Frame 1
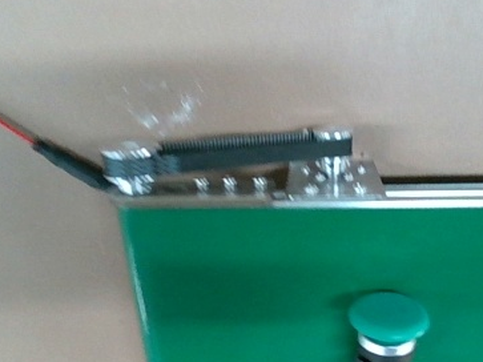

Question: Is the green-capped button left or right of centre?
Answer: right

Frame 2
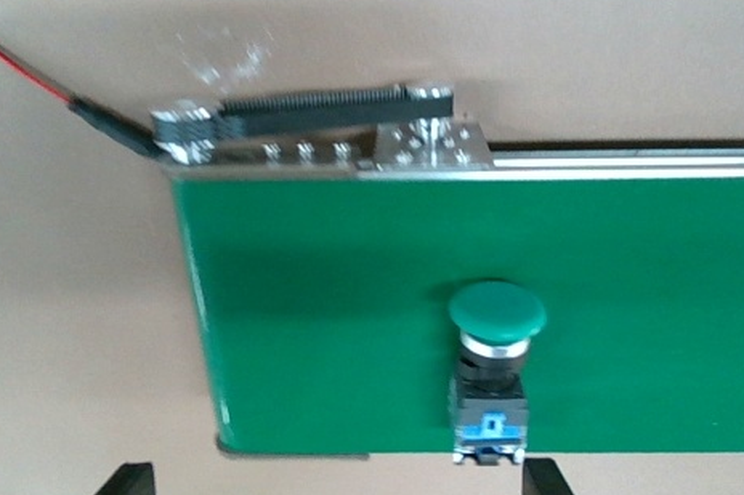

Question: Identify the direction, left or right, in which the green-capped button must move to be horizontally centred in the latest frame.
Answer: left

